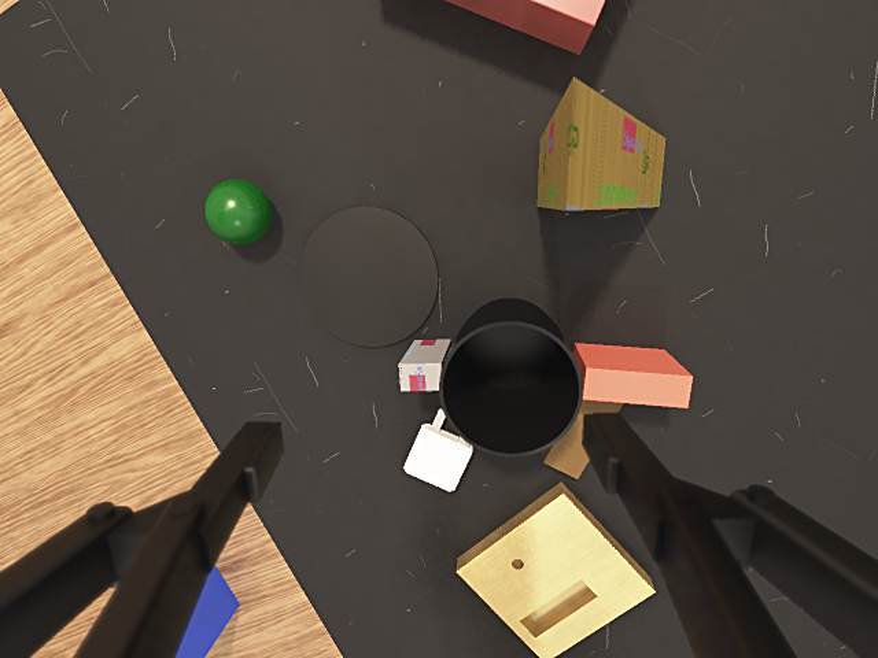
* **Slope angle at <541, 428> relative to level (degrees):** 89°
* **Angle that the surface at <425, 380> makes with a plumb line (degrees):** 90°
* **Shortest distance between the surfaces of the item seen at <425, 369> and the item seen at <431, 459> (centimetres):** 3.2cm
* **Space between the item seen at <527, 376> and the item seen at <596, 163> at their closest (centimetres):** 5.9cm
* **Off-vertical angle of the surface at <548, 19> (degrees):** 0°
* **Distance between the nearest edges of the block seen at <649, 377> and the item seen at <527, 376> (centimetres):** 0.7cm
